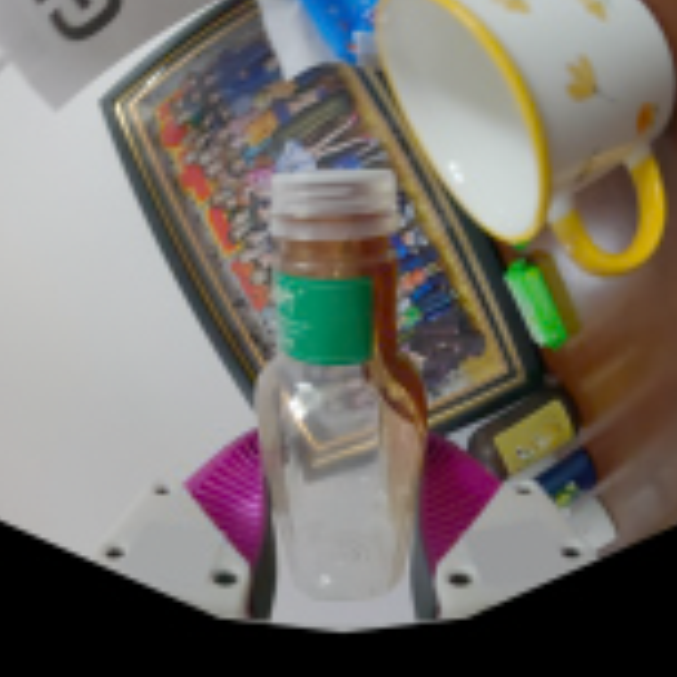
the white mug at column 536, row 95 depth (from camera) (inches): 2.7
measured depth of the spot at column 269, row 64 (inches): 14.0
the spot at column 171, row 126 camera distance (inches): 15.7
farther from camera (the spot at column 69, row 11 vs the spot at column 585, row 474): spot at column 585, row 474
